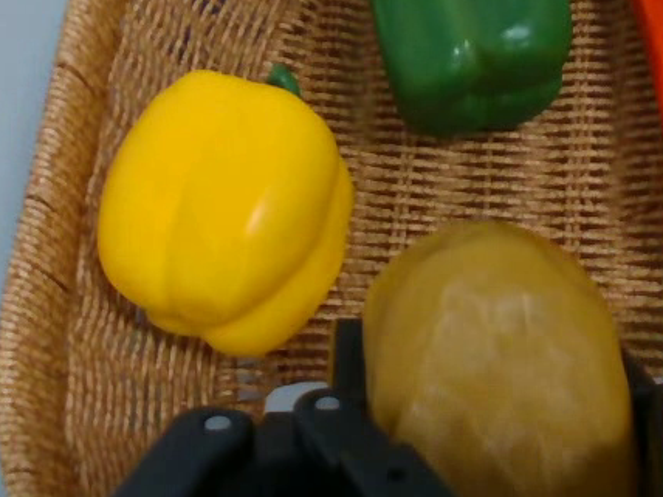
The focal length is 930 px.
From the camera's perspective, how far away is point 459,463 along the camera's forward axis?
0.144 m

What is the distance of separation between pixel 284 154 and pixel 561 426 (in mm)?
139

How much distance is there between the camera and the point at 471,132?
31.2 centimetres

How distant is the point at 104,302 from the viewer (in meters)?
0.286

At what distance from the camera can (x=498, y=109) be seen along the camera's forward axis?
0.988 feet

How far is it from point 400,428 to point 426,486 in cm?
3.3

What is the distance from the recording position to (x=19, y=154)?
1.204 feet

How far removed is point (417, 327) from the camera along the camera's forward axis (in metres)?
0.154

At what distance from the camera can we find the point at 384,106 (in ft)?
1.108

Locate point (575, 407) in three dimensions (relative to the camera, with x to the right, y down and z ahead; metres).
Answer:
(0.037, 0.025, 0.145)

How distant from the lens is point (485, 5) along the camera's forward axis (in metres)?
0.279

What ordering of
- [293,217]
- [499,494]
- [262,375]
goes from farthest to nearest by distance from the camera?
[262,375]
[293,217]
[499,494]

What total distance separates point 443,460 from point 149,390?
0.166 m

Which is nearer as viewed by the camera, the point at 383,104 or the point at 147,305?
the point at 147,305

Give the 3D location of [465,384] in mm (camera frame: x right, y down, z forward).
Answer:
(21, 21, 147)

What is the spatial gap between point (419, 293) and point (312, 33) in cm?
21.1

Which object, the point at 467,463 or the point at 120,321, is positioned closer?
the point at 467,463

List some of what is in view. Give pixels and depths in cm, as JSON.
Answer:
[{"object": "tan potato", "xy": [499, 363], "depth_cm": 14.7}]
